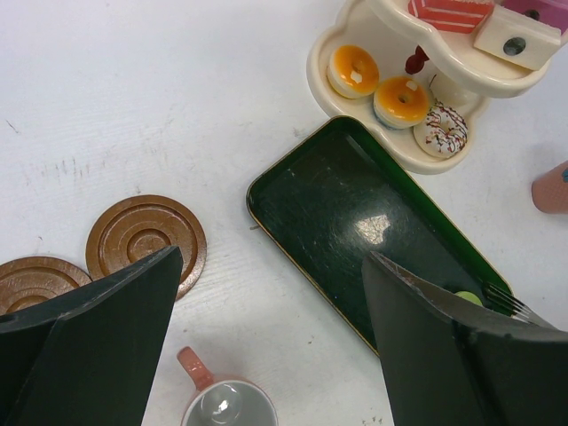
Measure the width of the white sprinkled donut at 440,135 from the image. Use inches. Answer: ~2.4in
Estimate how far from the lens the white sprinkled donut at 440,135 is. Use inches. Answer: ~16.9in
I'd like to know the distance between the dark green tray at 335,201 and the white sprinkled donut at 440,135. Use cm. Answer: ~15.9cm
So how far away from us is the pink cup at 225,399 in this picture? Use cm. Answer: ~29.6cm
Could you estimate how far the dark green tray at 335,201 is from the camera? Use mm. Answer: ~404mm
